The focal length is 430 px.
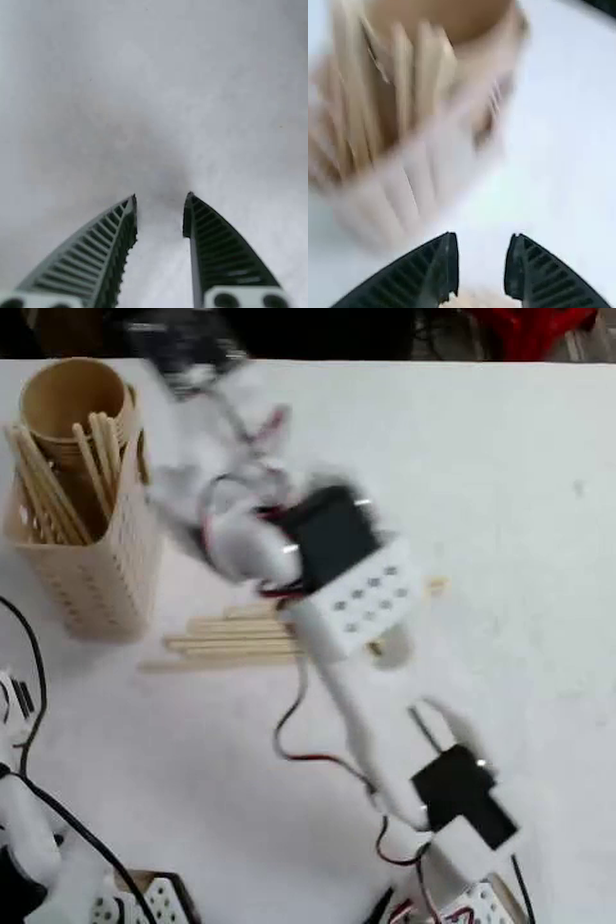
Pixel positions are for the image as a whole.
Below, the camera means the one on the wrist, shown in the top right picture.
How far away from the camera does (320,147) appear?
240 mm

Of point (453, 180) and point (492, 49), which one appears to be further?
point (453, 180)

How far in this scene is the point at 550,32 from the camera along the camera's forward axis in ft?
1.403

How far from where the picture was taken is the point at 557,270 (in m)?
0.112

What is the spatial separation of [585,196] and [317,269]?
0.220 metres

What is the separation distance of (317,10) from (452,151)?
27.0cm

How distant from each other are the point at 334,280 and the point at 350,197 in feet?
0.482

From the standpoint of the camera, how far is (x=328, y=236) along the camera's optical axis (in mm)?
341

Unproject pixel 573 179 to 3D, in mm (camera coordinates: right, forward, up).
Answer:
(94, 356, -21)

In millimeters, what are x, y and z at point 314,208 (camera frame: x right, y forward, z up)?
(-120, 352, -45)

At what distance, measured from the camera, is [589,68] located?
1.334 feet

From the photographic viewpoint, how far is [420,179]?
261 mm

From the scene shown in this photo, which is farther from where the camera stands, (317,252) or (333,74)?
(317,252)

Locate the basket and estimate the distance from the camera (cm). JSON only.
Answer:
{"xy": [403, 181], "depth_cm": 24.3}

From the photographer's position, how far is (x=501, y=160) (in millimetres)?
365

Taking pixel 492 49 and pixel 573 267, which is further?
pixel 573 267

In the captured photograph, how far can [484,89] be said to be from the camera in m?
0.235

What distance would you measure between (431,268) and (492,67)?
13.5 centimetres
